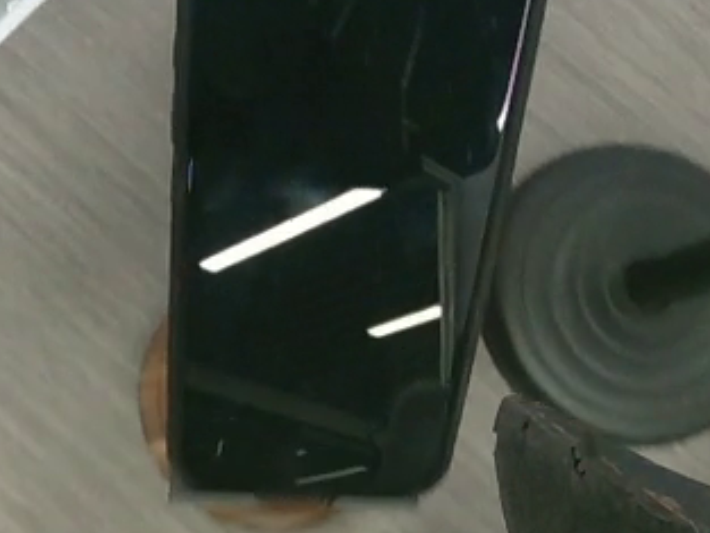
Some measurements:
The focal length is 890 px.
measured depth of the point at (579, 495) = 4.7 inches
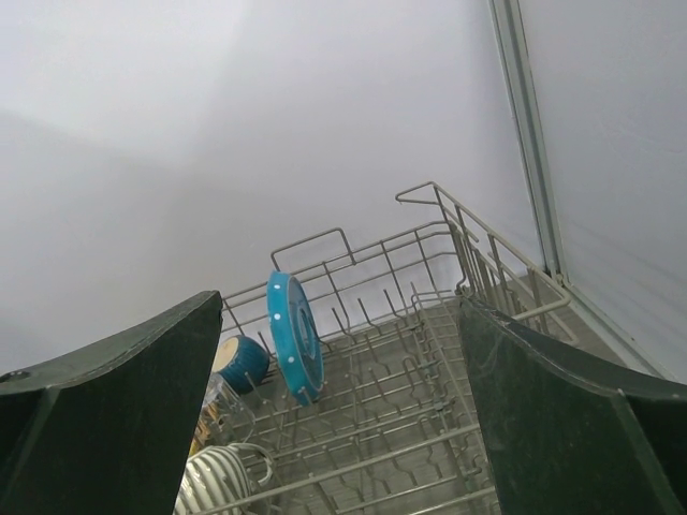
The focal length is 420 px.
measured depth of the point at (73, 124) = 27.0 inches
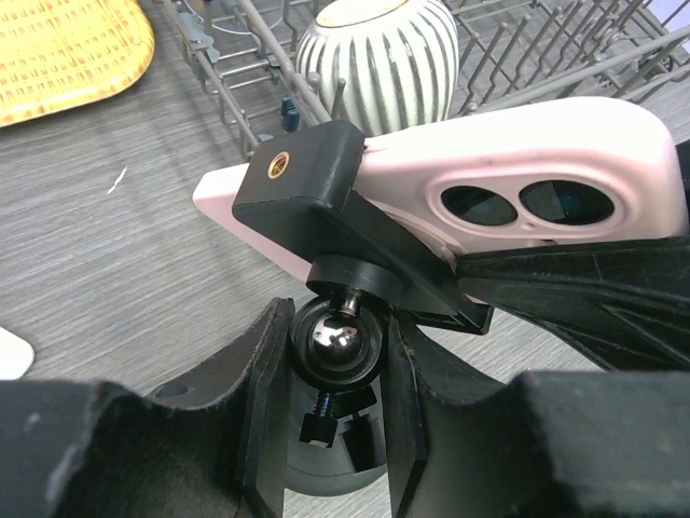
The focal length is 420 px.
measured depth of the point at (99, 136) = 12.2 inches
